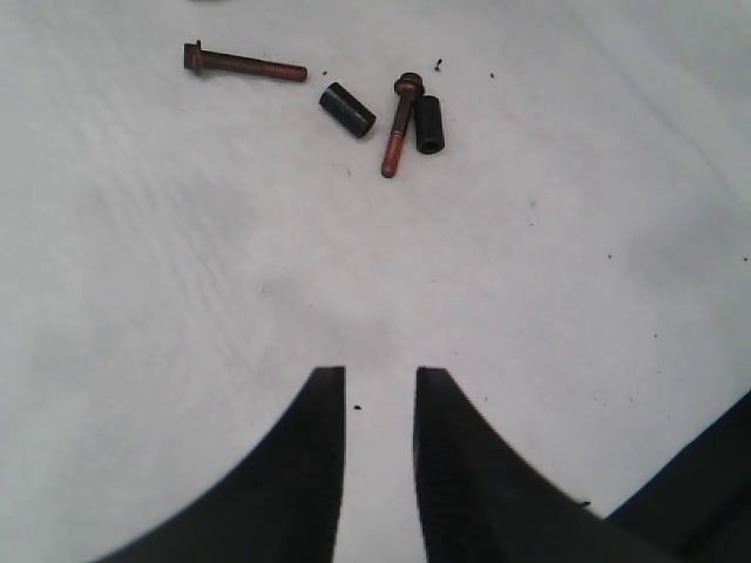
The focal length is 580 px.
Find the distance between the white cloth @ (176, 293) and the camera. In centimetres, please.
31.0cm
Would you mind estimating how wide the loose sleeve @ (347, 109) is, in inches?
0.7in
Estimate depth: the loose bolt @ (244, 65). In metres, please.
0.366m
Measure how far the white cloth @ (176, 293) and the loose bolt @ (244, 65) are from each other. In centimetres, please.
15.3cm
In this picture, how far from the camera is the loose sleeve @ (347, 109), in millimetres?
364mm
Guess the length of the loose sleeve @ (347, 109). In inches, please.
1.5in
